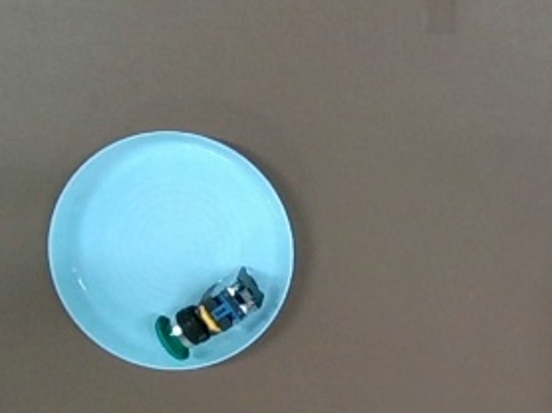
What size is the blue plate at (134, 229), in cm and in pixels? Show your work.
Physical size ≈ 18.5 cm
Opposite edges: (48, 251), (292, 251)
Apparent size = 292 - 48 = 244 px
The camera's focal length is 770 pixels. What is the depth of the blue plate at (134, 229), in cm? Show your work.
Distance = focal length × physical size / apparent size = 770 × 18.5 / 244 = 58.4 cm
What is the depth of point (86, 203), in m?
0.587
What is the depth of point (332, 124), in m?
0.588
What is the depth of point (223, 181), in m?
0.589
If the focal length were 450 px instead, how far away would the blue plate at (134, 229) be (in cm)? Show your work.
Distance = focal length × physical size / apparent size = 450 × 18.5 / 244 = 34.1 cm
